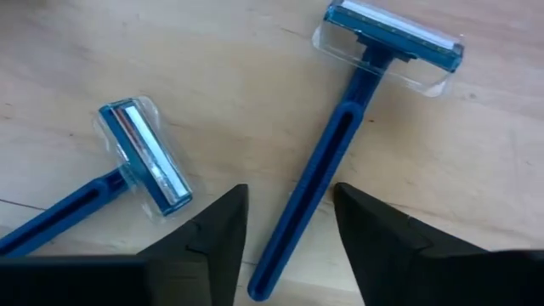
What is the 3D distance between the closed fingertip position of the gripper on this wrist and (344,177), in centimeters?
2.0

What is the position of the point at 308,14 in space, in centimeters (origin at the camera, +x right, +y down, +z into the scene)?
(1.2, -4.4, 8.9)

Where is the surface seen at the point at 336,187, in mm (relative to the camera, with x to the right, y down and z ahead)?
(25, 13, 104)

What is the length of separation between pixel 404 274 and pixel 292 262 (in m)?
0.06

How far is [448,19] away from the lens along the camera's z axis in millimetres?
91

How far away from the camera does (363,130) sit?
10.0 centimetres

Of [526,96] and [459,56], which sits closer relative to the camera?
[459,56]

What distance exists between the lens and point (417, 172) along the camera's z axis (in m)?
0.10

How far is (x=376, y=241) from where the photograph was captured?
0.08 metres

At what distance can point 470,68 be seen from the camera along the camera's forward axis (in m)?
0.10

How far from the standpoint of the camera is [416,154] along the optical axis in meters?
0.10

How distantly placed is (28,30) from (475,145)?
0.16 m

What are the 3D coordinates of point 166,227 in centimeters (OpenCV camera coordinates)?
(-4.1, 3.0, 10.8)

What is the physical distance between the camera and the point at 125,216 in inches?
4.19

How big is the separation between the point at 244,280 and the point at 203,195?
0.04 meters

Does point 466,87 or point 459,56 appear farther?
point 466,87

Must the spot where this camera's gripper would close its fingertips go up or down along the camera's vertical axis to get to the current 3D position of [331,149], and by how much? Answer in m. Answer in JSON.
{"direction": "up", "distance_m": 0.019}

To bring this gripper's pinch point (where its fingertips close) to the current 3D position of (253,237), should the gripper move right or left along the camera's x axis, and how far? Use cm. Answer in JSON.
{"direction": "left", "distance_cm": 1.7}

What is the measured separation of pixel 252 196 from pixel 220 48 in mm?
54

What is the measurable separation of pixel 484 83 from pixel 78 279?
0.407 ft

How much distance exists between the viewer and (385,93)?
9.7 cm

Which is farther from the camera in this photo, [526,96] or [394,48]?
[526,96]

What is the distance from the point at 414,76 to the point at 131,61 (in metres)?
0.10

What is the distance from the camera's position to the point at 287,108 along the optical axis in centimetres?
9.7

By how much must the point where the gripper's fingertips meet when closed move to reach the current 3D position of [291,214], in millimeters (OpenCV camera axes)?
(-3, 4, -10)
